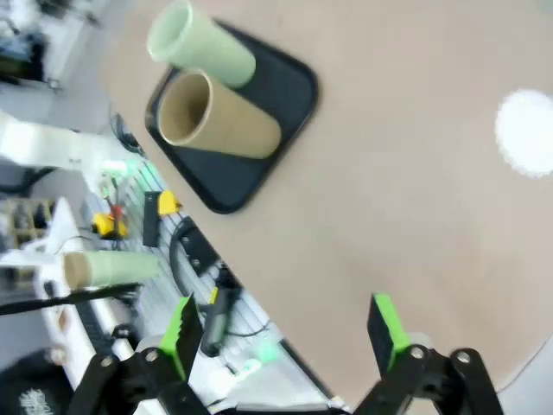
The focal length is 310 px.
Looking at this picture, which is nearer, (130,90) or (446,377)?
(446,377)

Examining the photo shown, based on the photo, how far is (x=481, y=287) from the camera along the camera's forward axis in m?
0.304

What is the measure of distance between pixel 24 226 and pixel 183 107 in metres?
3.344

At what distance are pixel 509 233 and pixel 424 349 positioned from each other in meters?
0.292

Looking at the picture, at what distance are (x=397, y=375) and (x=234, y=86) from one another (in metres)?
0.483

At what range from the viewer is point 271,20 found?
1.469ft

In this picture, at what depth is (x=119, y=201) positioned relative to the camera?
870 mm

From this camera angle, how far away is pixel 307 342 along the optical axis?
1.352 feet

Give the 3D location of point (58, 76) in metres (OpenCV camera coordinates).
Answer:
(-2.814, -1.814, 2.988)

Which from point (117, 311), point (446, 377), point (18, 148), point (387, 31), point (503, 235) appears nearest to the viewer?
point (446, 377)

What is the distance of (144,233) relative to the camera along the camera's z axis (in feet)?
2.606

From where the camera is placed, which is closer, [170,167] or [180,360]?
[180,360]

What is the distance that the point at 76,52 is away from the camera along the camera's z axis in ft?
9.601

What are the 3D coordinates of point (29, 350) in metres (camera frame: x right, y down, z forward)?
(-1.179, 0.620, 1.046)

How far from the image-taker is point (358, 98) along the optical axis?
37.9 cm

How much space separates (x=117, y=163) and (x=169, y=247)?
31.2 centimetres

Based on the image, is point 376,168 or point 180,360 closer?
point 180,360

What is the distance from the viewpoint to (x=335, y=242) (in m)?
0.396

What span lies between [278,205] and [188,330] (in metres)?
0.326

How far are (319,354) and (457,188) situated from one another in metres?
0.280

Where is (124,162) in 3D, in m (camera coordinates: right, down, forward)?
(-0.454, -0.165, 0.836)

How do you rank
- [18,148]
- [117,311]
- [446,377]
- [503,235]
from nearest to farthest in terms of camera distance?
1. [446,377]
2. [503,235]
3. [18,148]
4. [117,311]

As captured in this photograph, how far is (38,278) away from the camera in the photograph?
1196 millimetres
